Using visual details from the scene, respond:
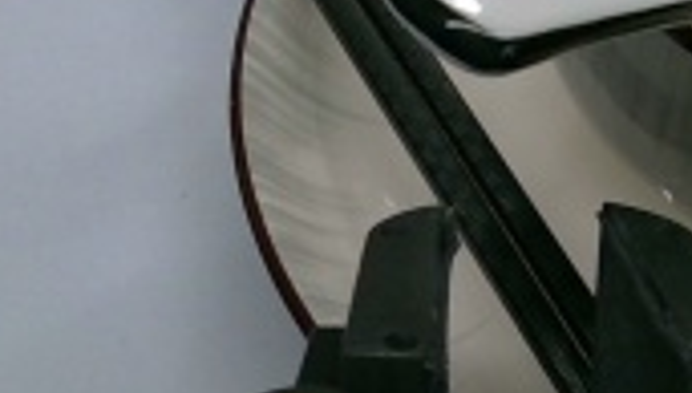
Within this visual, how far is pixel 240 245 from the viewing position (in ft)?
0.553

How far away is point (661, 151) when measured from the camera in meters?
0.109

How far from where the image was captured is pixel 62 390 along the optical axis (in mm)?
157

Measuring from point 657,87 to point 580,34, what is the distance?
0.029 m

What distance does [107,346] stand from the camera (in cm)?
16.1

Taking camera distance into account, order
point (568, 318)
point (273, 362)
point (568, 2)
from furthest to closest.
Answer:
point (273, 362) > point (568, 318) > point (568, 2)

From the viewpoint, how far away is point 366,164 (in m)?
0.159

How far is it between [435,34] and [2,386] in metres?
0.119

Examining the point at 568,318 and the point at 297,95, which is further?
the point at 297,95

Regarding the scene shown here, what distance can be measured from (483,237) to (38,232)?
103 millimetres

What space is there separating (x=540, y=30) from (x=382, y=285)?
26 mm

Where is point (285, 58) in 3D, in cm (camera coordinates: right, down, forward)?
(-1.0, -2.4, 15.6)

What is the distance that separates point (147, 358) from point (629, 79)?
9.8 centimetres

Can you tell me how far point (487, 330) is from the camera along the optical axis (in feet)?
0.453

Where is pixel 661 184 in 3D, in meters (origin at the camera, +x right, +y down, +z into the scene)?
(0.043, -0.002, 0.115)

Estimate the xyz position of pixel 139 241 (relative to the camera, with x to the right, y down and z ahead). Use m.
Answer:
(-0.039, 0.009, 0.172)

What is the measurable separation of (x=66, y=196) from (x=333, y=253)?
0.067m

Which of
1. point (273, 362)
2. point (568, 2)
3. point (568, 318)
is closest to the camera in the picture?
point (568, 2)

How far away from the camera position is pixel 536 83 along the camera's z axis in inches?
6.73

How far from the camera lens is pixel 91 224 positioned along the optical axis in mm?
176

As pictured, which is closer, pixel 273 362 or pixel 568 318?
pixel 568 318

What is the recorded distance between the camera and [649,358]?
0.243 ft
